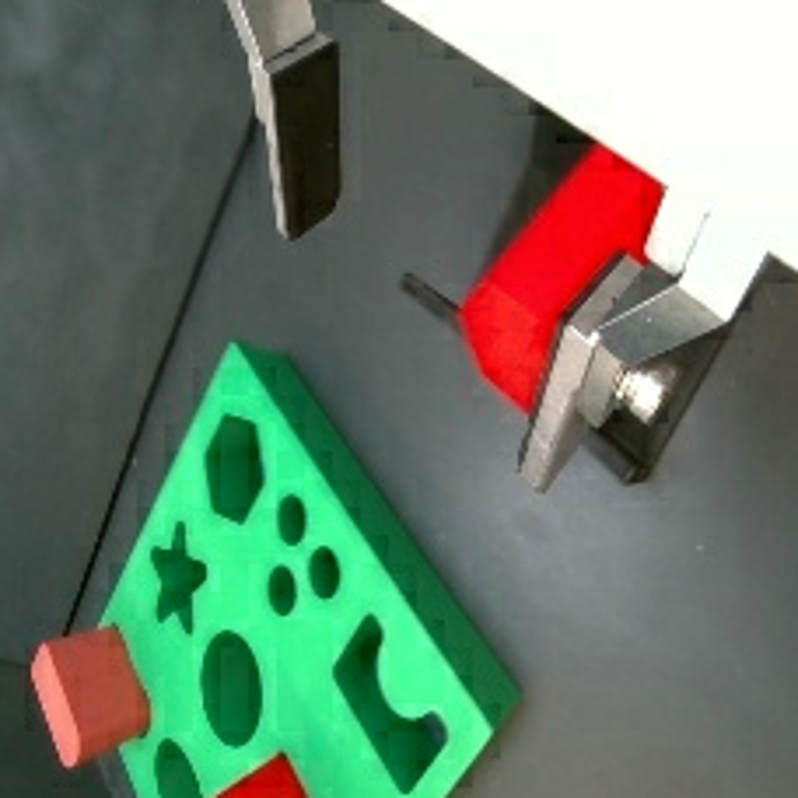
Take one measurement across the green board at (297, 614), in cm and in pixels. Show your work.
True span ~ 20.6 cm
Edges: (150, 718), (409, 537)
Span in the image = sqrt((409 - 150)**2 + (718 - 537)**2) = 316 px
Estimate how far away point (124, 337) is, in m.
0.436
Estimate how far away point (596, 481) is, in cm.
28.2
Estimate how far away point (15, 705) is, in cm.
48.2
